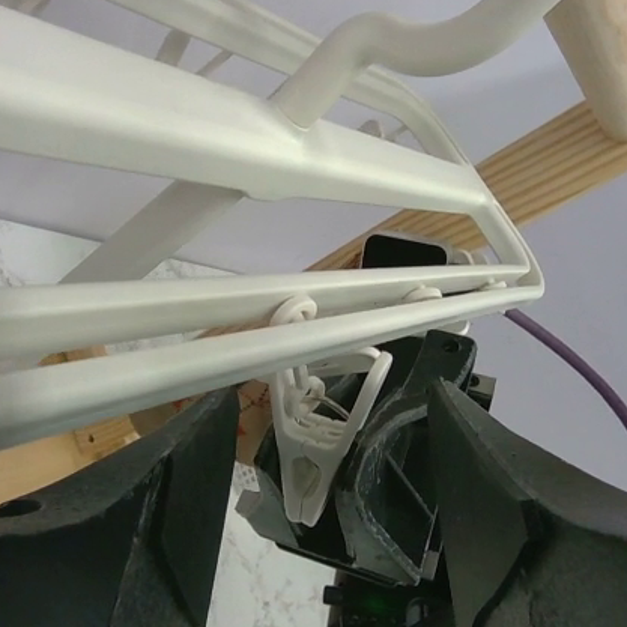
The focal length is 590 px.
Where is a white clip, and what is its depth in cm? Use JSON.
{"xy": [315, 441], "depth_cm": 15.1}
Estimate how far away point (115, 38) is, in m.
0.502
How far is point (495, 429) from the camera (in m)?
0.108
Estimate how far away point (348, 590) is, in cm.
32.5
